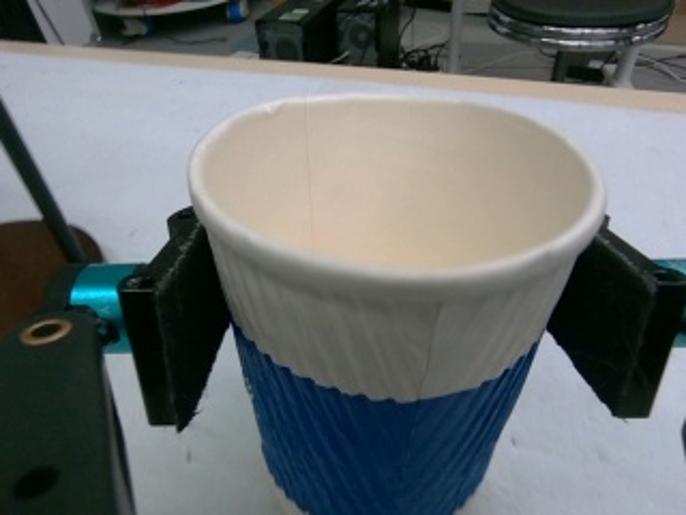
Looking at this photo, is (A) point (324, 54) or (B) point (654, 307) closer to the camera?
(B) point (654, 307)

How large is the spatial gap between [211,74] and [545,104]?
248 millimetres

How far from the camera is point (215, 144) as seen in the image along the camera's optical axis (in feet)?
0.29

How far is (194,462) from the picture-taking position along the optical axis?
5.52 inches

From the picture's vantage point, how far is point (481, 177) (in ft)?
0.34

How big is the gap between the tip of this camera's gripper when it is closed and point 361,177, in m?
0.03

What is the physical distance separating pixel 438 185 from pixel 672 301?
0.05 metres

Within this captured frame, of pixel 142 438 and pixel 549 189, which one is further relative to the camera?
pixel 142 438

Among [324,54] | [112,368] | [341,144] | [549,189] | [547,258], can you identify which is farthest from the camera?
[324,54]

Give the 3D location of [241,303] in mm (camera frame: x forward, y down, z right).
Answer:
(75, 7, -16)

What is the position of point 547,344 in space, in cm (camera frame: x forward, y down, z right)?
(16.4, 3.1, 7.2)

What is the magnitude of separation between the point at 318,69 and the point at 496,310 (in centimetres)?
34.0

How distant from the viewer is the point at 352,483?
0.09m

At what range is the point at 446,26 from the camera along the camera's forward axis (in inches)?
91.89

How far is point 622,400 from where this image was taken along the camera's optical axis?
8.1 centimetres

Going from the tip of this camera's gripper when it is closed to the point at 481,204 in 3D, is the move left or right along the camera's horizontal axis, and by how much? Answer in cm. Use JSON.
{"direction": "right", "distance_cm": 2.2}

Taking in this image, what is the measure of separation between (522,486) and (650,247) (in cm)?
12.4

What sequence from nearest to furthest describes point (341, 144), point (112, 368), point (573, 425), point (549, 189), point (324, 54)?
1. point (549, 189)
2. point (341, 144)
3. point (573, 425)
4. point (112, 368)
5. point (324, 54)

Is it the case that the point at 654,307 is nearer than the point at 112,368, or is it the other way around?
the point at 654,307

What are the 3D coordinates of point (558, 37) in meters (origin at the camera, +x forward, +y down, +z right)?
(0.807, -0.384, 0.376)

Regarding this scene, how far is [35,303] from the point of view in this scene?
178mm

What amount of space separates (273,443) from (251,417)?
5.9cm

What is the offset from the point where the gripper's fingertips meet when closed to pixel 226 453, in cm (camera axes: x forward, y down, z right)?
(2.9, 5.3, -4.5)

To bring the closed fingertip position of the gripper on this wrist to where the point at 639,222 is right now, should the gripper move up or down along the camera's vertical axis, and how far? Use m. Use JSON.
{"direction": "up", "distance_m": 0.022}

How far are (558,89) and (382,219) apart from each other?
27.4cm

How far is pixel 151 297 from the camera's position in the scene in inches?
2.85

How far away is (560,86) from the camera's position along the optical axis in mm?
328
